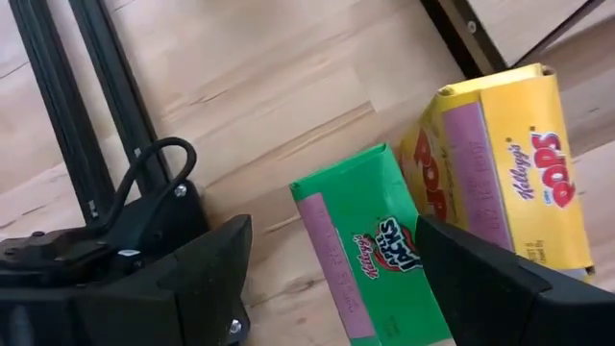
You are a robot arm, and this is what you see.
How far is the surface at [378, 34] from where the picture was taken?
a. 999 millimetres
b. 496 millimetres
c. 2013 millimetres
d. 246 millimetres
d. 246 millimetres
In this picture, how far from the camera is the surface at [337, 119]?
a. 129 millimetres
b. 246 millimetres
b. 246 millimetres
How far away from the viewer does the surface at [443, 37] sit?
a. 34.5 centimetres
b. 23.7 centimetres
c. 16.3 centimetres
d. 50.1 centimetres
b. 23.7 centimetres
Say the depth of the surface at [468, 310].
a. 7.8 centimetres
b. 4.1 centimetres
a. 7.8 centimetres
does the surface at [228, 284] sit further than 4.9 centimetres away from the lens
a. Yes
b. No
a. Yes
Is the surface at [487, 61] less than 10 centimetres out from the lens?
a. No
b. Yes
a. No
